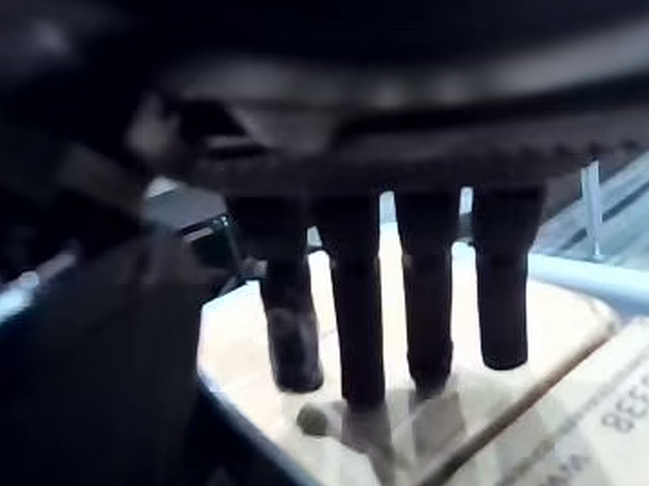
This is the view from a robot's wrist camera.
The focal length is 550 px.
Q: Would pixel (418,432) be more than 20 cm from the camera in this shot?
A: no
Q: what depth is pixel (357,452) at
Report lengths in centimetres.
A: 10.5
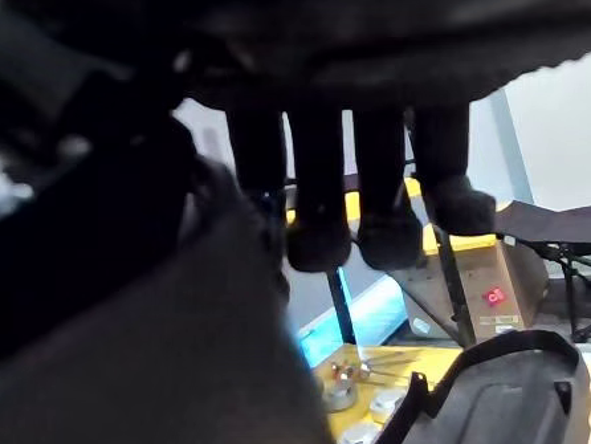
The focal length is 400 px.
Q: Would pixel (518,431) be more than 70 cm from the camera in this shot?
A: no
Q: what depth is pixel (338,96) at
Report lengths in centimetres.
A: 6.6
